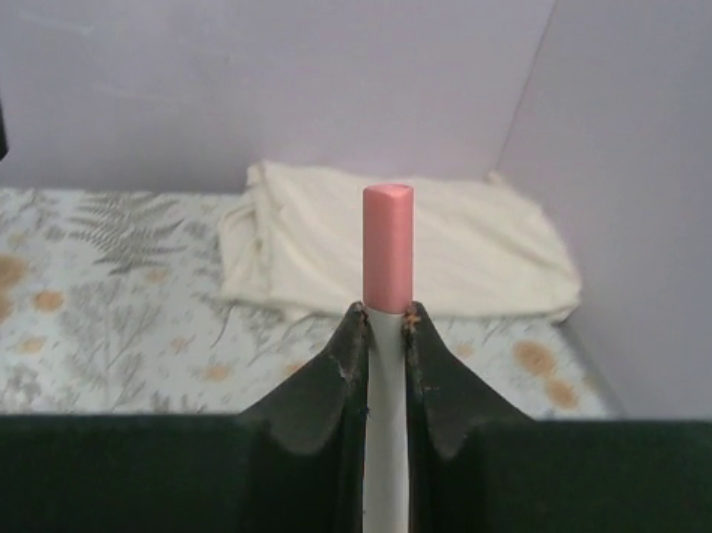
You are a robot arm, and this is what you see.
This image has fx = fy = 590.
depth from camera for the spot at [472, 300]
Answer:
54.1 centimetres.
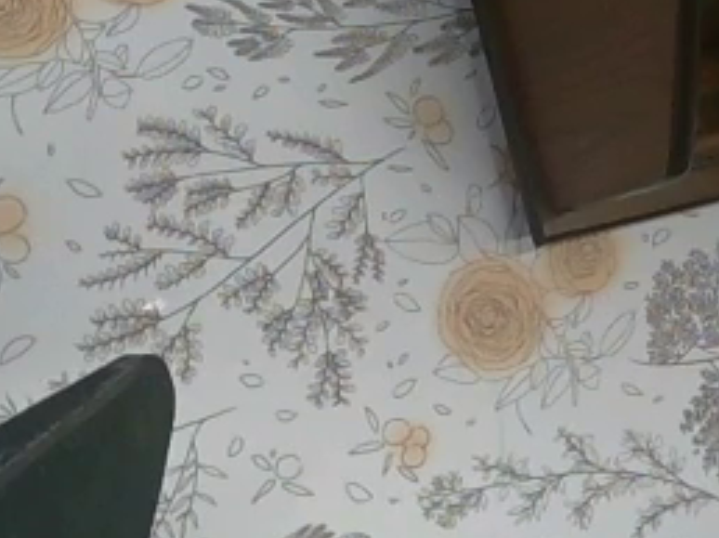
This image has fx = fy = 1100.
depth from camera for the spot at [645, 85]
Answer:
29.3 centimetres.
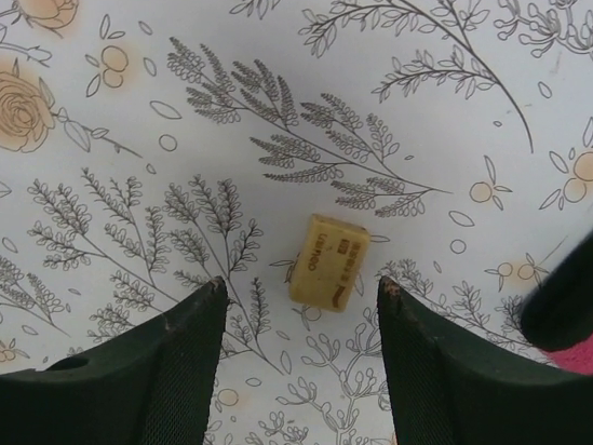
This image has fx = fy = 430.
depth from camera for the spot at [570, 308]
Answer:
16.0 centimetres.
